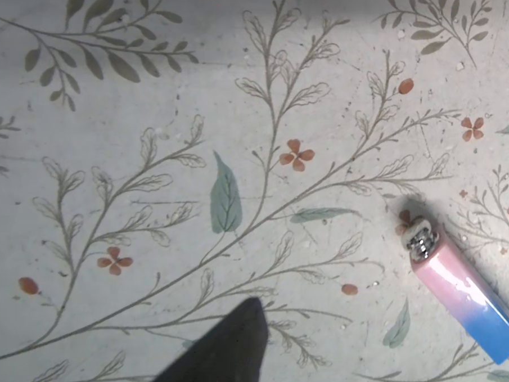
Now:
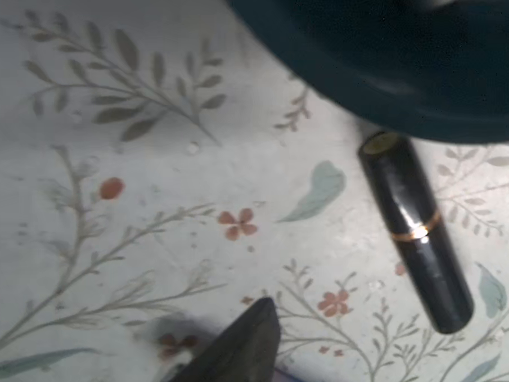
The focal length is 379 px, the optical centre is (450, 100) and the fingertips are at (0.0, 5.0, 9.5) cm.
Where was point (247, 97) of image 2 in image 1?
[499, 36]
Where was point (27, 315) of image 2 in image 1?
[328, 173]
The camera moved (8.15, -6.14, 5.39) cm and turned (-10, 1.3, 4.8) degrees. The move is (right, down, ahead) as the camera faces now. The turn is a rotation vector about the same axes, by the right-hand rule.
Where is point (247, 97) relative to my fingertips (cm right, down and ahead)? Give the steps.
Same point in image 1: (499, 36)
Lens distortion: small
Corrected for the turn = (499, 36) rotated by (10, -1.3, -4.8) degrees = (484, -38)
Parallax in x = 484 - 247 = 237 px
Pixels from centre = 484 - 450 = 34 px
Depth = (focal length × move right - pixels from centre × move ahead) / parallax = (379 × 8.15 - 34 × 5.39) / 237 = (3088.85 - 183.26) / 237 = 2905.59 / 237 = 12.3 cm
Right of the camera = (x - centre x) × depth / focal length = (247 - 450) × 12.3 / 379 = -6.6 cm
Down from the camera = (y - centre y) × depth / focal length = (97 - 100) × 12.3 / 379 = -0.1 cm
Offset = (right, down, depth) - fingertips = (-6.6, -0.1, 12.3) - (0.0, 5.0, 9.5) = (-6.6, -5.1, 2.8) cm
Would closing now pinch that exact spot? no
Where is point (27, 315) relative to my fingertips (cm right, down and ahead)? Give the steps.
Same point in image 1: (328, 173)
Lens distortion: small
Corrected for the turn = (328, 173) rotated by (10, -1.3, -4.8) degrees = (325, 116)
Parallax in x = 325 - 27 = 298 px
Pixels from centre = 325 - 450 = -125 px
Depth = (focal length × move right - pixels from centre × move ahead) / parallax = (379 × 8.15 - (-125) × 5.39) / 298 = (3088.85 - (-673.75)) / 298 = 3762.6 / 298 = 12.6 cm
Right of the camera ≈ -14.1 cm
Down from the camera ≈ 6.7 cm
Offset = (right, down, depth) - fingertips = (-14.1, 6.7, 12.6) - (0.0, 5.0, 9.5) = (-14.1, 1.7, 3.1) cm
Would closing now pinch that exact spot? no
